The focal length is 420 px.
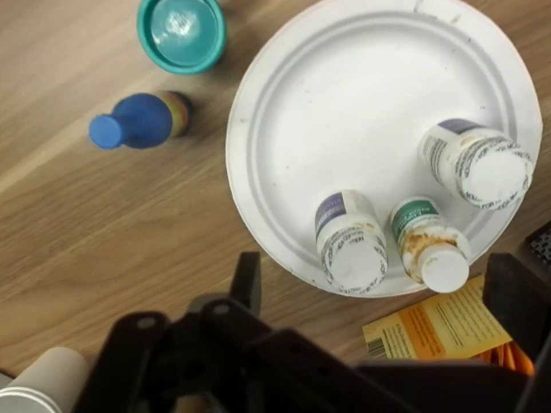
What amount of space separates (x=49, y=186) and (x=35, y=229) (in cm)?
4.0

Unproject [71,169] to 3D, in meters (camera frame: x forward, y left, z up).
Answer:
(0.332, 0.157, 0.028)

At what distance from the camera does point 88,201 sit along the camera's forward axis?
1.115ft

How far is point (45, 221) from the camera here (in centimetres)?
34.7

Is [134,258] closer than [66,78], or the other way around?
[66,78]

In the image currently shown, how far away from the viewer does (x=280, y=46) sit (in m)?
0.276

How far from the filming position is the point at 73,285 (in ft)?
1.195

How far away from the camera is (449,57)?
283 millimetres

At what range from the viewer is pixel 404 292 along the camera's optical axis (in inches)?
13.06

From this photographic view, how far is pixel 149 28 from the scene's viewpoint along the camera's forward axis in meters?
0.250

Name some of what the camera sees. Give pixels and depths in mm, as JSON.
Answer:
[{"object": "green-labelled bottle", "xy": [426, 244], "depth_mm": 251}, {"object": "white plate", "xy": [351, 115], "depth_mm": 305}]

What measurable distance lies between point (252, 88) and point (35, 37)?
15.8cm

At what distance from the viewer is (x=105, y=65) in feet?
1.007

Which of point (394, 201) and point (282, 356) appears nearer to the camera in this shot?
point (282, 356)

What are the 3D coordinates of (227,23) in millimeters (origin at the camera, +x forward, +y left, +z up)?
(293, 33, 126)

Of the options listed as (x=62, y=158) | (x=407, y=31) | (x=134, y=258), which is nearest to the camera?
(x=407, y=31)

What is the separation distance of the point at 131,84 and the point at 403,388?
0.288 m

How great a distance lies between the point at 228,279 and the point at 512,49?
26.8cm
